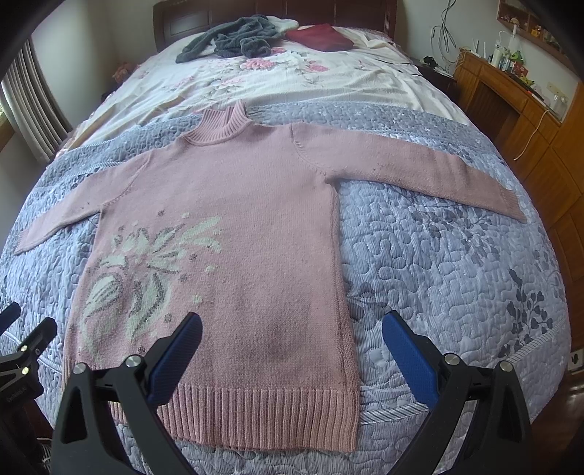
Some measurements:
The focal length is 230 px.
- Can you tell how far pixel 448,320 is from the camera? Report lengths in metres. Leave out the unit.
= 0.225
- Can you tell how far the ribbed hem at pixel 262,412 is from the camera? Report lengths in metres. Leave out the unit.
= 0.193
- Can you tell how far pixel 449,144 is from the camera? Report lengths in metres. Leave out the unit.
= 0.398
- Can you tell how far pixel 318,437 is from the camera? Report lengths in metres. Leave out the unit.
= 0.179
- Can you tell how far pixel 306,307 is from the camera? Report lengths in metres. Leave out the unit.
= 0.244
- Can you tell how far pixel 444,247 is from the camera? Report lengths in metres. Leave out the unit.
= 0.273
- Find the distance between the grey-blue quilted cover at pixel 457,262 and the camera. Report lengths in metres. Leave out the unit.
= 0.261
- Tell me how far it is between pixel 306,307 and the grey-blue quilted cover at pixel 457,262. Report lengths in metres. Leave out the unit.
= 0.229
